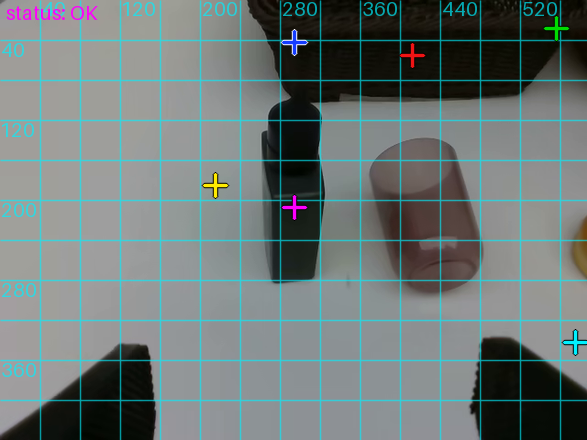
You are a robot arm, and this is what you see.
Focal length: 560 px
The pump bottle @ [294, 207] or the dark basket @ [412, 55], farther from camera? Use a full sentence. For the pump bottle @ [294, 207] versus the dark basket @ [412, 55], the deeper object is the dark basket.
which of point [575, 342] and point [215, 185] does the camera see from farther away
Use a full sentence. Checking point [575, 342] against point [215, 185], the farther from the camera turns out to be point [215, 185].
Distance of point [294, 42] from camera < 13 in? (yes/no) no
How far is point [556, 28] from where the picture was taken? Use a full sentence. The range from the camera to point [556, 28] is 17.8 in.
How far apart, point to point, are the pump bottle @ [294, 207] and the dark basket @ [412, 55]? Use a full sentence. The actual distance between the pump bottle @ [294, 207] and the dark basket @ [412, 55] is close to 8.9 in.
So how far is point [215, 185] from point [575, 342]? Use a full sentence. The Euclidean distance from point [215, 185] to point [575, 342] measures 11.7 in.
